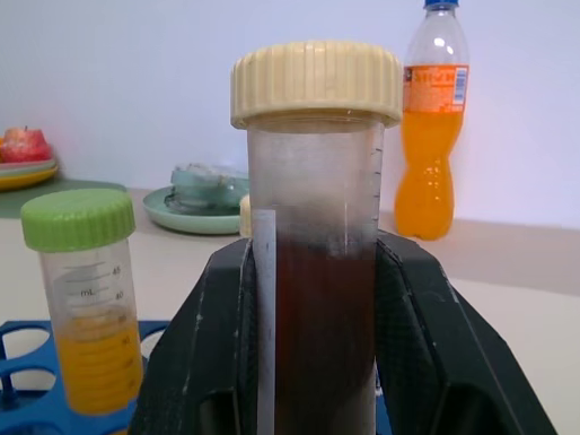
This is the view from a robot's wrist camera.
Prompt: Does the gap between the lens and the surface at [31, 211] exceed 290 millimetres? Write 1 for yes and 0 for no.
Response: 0

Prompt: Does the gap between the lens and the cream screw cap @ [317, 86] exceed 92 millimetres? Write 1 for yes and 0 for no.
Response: 0

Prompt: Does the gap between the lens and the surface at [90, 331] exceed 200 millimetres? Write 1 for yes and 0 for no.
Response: 0

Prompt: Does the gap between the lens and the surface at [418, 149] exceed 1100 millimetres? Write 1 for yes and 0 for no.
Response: 0

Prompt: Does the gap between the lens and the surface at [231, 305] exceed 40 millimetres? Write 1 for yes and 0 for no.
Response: 1

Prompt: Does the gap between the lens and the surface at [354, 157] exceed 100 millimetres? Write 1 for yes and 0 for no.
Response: 0

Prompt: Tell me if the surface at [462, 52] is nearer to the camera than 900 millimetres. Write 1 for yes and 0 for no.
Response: 1

